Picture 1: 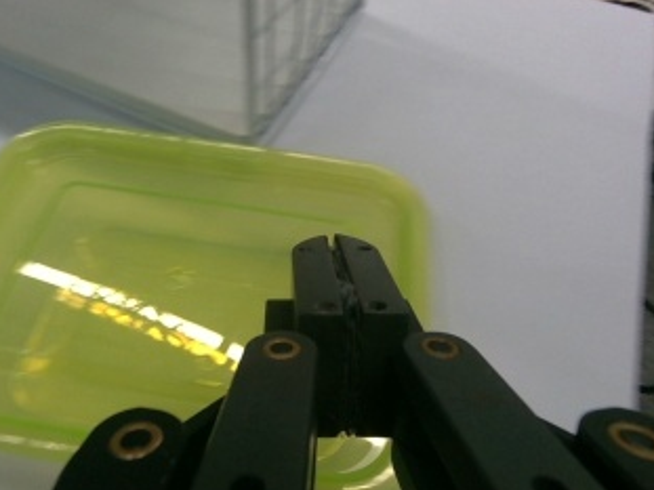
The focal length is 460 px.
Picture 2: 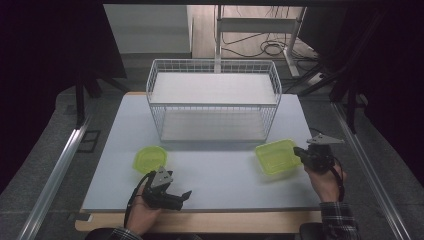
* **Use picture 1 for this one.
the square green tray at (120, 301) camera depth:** 17.8 centimetres
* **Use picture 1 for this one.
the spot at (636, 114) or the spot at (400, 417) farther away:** the spot at (636, 114)
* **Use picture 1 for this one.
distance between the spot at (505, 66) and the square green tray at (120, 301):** 26.1 centimetres
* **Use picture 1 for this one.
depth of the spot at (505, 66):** 29.1 centimetres
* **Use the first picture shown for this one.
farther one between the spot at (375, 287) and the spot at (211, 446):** the spot at (375, 287)
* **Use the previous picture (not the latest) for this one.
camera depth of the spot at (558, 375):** 18.9 centimetres
